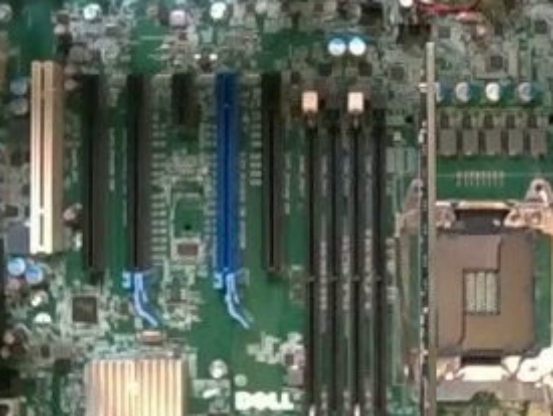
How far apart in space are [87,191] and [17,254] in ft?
0.145

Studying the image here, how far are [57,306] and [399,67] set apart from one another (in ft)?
0.633

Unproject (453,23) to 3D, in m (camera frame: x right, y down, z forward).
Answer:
(0.082, -0.086, 0.358)

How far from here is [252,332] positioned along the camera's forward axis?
37.3 cm

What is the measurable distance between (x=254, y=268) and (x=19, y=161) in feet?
0.391

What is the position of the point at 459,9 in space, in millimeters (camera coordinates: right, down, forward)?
(85, -92, 356)

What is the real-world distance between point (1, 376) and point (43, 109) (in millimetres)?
123

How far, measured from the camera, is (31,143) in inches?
14.85

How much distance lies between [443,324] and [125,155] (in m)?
0.166

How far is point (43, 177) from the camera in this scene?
36.7 cm

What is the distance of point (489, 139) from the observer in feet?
1.158

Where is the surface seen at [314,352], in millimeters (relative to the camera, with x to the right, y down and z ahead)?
(18, 66, 367)

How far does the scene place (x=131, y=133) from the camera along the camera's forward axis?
0.373 metres

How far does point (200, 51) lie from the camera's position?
1.219 ft

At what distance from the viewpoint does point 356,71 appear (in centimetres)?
36.4

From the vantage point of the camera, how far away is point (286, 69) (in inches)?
14.46

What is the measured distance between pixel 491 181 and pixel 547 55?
0.213 ft

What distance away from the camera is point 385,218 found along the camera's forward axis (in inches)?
14.31
